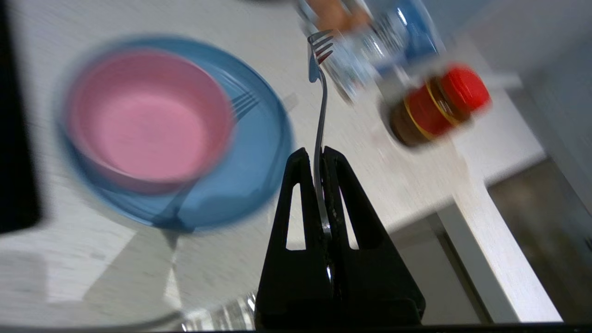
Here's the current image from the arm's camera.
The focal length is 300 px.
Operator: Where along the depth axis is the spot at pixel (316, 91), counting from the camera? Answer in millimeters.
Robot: 450
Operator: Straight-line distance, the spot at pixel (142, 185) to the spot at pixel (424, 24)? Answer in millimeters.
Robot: 489
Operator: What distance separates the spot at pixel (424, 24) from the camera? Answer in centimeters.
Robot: 49.1
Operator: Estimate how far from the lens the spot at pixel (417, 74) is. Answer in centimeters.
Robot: 57.2
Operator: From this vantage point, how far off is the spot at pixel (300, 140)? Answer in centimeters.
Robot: 38.4
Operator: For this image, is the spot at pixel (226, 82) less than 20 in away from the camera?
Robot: Yes
